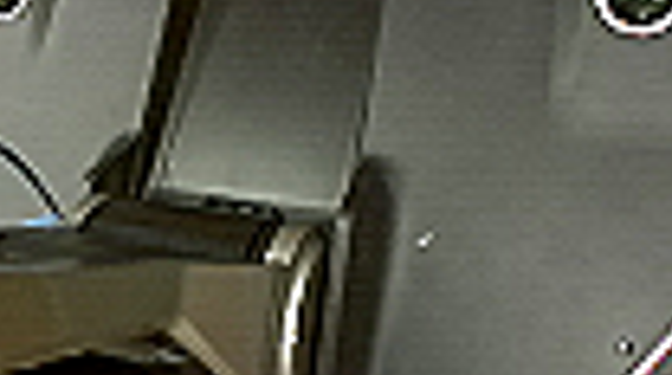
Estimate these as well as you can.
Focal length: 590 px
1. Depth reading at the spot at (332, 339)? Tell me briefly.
Around 393 millimetres.
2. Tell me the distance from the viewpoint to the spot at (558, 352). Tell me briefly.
Around 374 millimetres.
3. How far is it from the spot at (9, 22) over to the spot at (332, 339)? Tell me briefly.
approx 415 millimetres
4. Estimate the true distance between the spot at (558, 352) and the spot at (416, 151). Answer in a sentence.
That's roughly 160 millimetres.
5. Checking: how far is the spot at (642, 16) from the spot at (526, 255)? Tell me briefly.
178 millimetres
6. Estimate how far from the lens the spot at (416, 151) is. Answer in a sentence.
I'd estimate 416 millimetres.
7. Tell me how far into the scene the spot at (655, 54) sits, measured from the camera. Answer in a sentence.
Its depth is about 395 millimetres.
